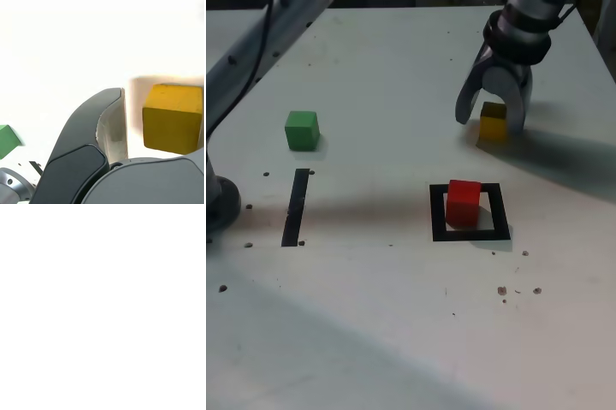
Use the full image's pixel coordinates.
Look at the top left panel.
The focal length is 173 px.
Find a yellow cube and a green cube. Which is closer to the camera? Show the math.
Yellow cube: pixel (173, 116), depth: about 11.3 cm
Green cube: pixel (0, 141), depth: about 27.0 cm
Comparison: 11.3 < 27.0
Closer: yellow cube
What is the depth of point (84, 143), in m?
0.07
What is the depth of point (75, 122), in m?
0.09
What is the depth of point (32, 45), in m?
0.18
